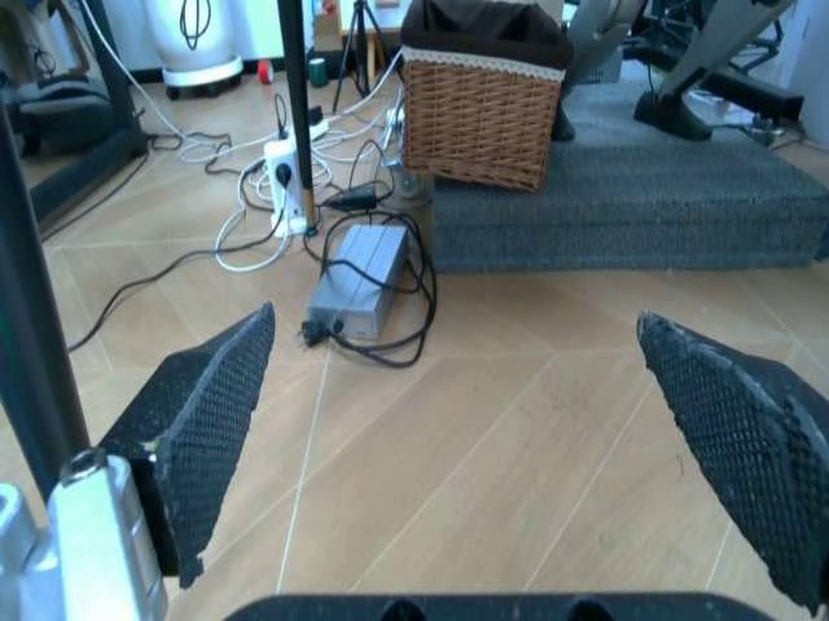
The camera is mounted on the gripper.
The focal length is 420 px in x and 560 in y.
The actual length of the wicker basket @ [479, 113] is close to 28.7 cm.
Measured from the camera, the grey box @ [350, 300] is 78.1 cm away.
